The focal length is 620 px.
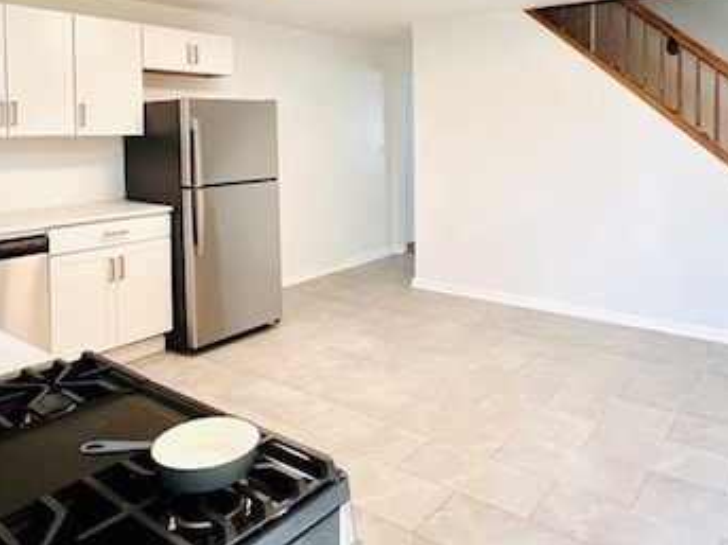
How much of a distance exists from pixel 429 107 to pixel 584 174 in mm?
1445

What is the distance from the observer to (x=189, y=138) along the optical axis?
3805 millimetres

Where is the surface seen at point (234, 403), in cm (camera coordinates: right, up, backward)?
(-65, -66, -333)

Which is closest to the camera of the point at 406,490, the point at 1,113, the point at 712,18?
the point at 406,490

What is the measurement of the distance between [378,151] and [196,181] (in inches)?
114

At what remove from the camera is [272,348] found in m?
4.10

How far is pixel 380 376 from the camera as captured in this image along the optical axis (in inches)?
143

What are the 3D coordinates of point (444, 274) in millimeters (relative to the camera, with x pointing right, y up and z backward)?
(708, 3, -5342)

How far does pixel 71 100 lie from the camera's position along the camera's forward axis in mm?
3621

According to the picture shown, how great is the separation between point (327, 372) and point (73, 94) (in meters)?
2.19

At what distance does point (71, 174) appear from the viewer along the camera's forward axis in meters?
4.06

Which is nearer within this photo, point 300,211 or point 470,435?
point 470,435

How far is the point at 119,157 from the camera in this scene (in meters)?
4.30

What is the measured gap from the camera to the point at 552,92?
444 cm

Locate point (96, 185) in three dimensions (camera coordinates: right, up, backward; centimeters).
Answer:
(-176, 60, -420)

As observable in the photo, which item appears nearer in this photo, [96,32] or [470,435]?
[470,435]

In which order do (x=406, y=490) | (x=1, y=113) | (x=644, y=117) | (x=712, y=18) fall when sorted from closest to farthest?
(x=406, y=490), (x=1, y=113), (x=644, y=117), (x=712, y=18)

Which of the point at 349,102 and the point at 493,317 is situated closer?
the point at 493,317

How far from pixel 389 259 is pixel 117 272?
330 cm

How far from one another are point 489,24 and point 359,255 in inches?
105

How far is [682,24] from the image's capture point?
16.4 feet

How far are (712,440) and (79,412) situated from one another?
2665mm

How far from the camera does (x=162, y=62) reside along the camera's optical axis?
4051mm
